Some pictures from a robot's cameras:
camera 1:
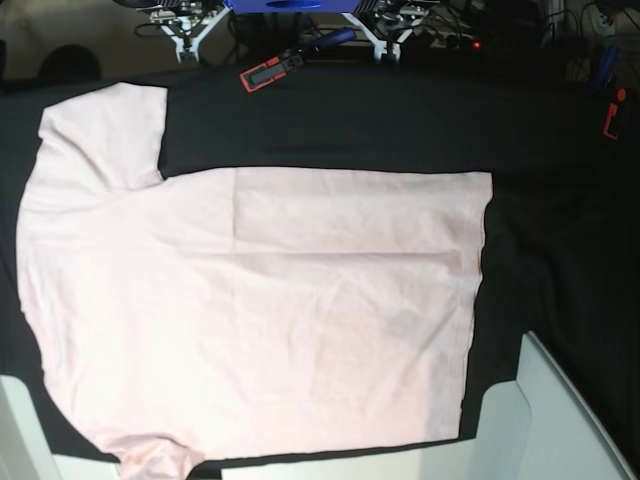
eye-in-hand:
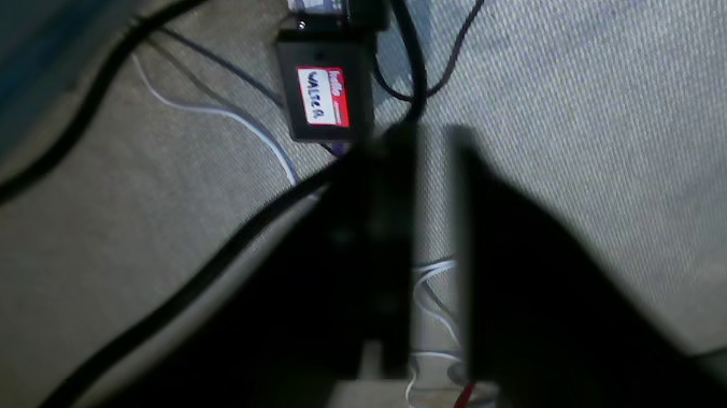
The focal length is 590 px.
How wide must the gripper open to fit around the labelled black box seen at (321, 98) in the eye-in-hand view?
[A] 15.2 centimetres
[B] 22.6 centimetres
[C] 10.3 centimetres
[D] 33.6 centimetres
C
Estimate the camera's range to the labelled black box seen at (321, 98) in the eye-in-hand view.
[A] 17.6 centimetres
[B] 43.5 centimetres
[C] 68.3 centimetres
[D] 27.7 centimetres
C
